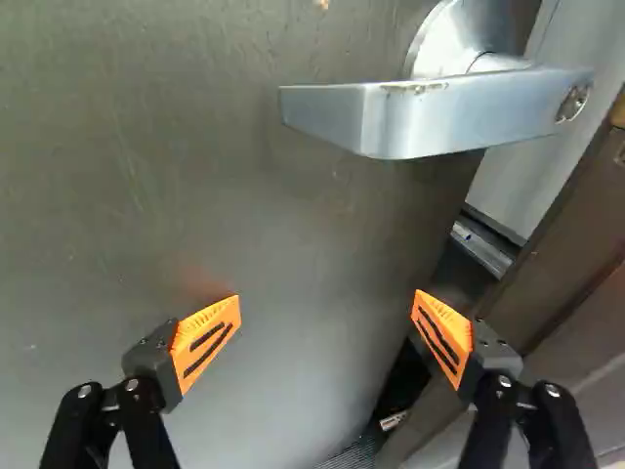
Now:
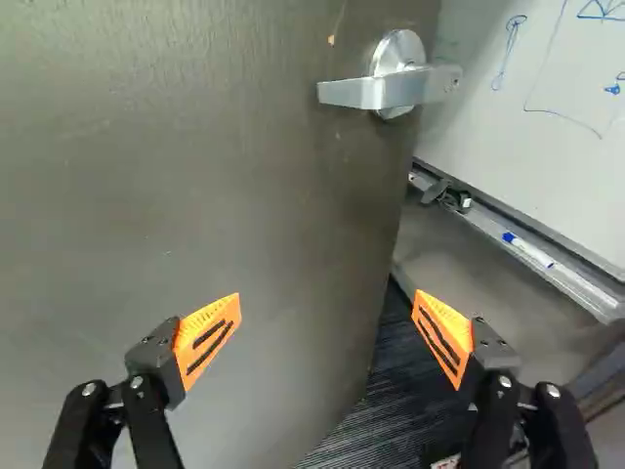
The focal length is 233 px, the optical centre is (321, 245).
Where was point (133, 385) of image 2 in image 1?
on the gripper
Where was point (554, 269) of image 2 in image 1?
[471, 241]
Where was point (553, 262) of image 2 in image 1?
[471, 236]
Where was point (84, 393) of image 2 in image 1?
on the gripper
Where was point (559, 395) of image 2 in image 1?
on the gripper
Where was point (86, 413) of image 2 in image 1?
on the gripper
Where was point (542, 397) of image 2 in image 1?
on the gripper
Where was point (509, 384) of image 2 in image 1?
on the gripper
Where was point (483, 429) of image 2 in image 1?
on the gripper
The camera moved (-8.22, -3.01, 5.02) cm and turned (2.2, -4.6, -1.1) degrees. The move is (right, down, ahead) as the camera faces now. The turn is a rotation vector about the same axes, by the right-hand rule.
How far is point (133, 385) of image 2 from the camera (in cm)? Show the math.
Same point in image 1: it moves with the camera, so can't triangulate
Depth ≈ 9.9 cm
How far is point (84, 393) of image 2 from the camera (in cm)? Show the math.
Same point in image 1: it moves with the camera, so can't triangulate
Depth ≈ 9.7 cm
